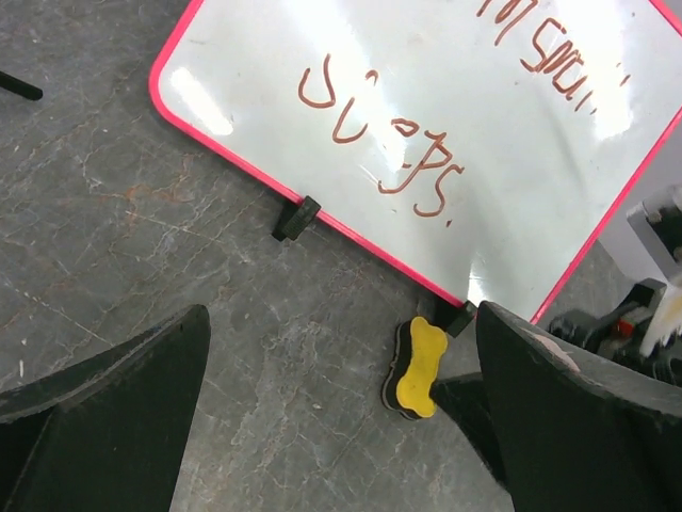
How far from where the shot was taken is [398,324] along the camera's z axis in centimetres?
36.3

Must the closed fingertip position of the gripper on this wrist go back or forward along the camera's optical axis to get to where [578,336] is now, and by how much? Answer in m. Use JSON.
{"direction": "forward", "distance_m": 0.043}

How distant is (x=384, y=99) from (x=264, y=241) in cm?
13.0

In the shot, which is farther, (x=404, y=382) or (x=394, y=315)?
(x=394, y=315)

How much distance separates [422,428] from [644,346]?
0.594 ft

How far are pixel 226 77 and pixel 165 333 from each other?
231 millimetres

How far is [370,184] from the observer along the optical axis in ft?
1.095

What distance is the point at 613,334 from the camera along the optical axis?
20.0 cm

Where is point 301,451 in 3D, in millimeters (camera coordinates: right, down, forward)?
(-25, 121, 283)

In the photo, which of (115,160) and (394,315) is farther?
(394,315)

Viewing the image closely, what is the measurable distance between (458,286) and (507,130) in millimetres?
125

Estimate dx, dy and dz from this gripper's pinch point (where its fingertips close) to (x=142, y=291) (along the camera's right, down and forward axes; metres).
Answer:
(-0.116, 0.002, 0.120)

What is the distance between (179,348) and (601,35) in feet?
1.237

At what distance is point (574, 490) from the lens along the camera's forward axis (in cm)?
8.5

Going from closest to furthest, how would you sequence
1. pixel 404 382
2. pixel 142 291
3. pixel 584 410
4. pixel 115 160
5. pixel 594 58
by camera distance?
pixel 584 410 → pixel 142 291 → pixel 115 160 → pixel 404 382 → pixel 594 58

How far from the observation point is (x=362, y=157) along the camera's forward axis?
32.9cm

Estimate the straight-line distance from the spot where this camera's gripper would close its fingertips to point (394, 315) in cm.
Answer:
22.2

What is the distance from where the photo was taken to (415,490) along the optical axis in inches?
12.42

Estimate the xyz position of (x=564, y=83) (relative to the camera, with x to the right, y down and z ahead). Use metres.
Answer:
(0.170, -0.131, 0.345)

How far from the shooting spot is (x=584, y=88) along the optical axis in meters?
0.349

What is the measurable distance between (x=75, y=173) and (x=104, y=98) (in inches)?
2.39

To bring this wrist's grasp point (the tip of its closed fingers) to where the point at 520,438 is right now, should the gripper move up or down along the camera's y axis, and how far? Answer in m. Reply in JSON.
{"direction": "down", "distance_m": 0.026}

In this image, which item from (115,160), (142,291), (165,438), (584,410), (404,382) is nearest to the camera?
(584,410)

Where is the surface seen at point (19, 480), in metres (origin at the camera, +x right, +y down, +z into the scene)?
(-0.044, 0.030, 0.062)

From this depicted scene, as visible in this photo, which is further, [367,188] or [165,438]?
[367,188]

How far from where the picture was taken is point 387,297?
1.210ft

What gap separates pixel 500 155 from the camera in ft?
1.142
